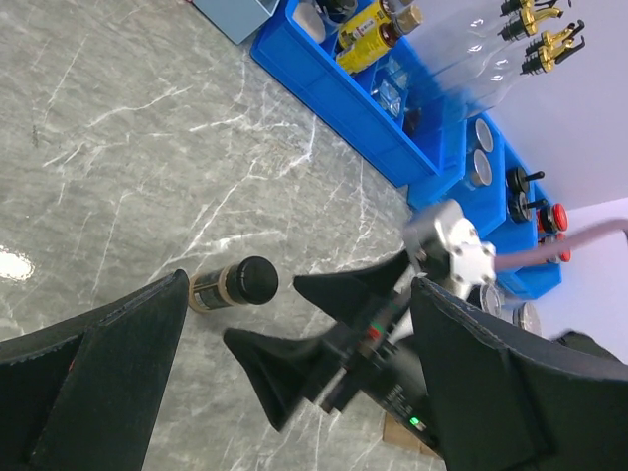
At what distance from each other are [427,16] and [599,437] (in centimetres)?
67.5

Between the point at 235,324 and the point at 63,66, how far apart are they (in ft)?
0.98

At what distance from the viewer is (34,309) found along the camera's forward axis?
0.30 metres

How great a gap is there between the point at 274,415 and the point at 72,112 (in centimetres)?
31.6

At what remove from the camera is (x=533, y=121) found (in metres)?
0.76

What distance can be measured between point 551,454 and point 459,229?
6.09 inches

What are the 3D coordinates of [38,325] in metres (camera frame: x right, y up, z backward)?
(-0.215, -0.070, -0.300)

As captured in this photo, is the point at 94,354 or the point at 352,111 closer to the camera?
the point at 94,354

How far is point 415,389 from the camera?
23.1cm

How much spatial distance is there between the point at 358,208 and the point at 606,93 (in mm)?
496

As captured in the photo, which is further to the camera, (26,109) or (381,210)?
(381,210)

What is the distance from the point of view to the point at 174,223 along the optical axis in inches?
15.53

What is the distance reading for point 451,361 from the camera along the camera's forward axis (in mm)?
103

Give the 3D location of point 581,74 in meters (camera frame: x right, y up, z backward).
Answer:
(0.455, 0.274, -0.655)

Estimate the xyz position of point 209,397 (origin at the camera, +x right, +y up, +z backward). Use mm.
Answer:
(-103, -160, -379)

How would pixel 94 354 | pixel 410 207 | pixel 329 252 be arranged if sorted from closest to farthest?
pixel 94 354 → pixel 329 252 → pixel 410 207

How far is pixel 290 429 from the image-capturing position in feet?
1.42

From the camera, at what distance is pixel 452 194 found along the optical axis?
0.75 m

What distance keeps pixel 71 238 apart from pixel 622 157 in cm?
96.6

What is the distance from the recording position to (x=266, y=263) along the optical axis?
0.33 m

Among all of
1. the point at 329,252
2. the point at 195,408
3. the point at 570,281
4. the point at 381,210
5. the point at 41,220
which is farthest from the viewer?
the point at 570,281

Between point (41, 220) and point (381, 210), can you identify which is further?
point (381, 210)

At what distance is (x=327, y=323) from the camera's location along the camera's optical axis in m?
0.51
